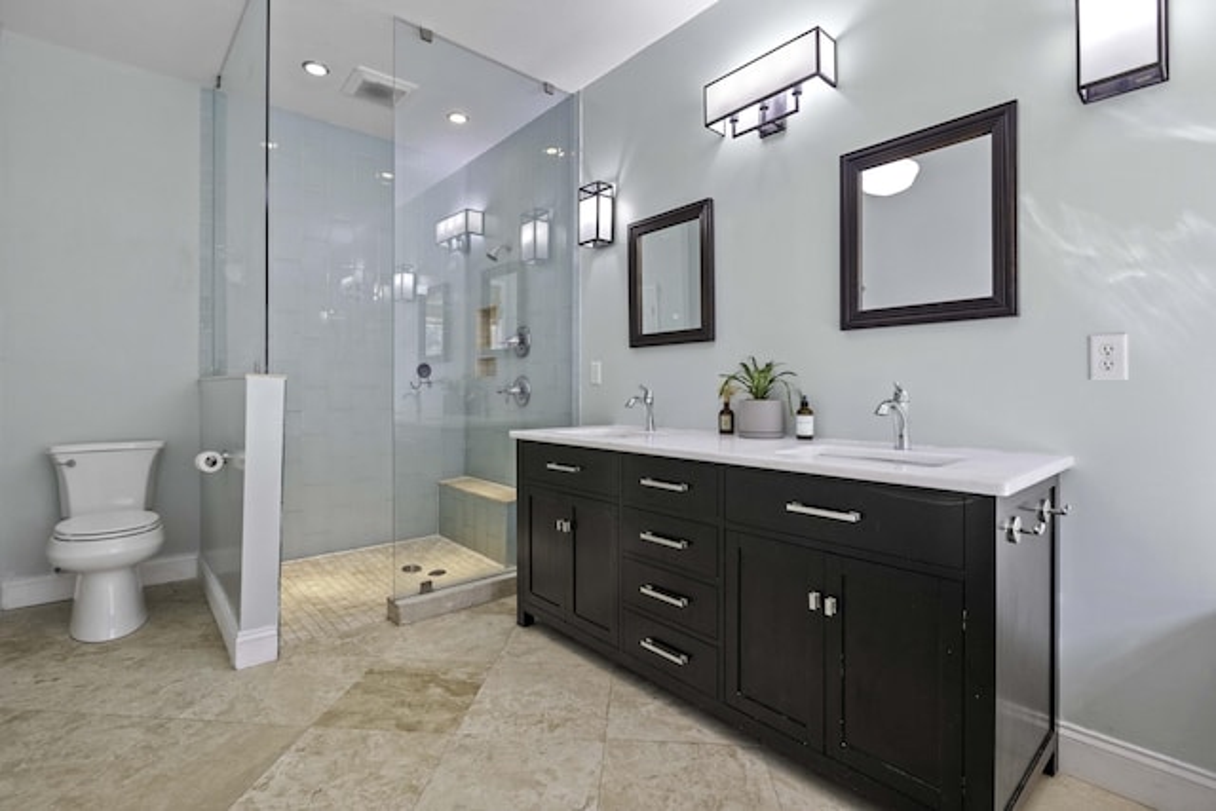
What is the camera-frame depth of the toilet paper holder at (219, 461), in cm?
233.8
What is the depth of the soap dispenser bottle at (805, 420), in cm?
202.5
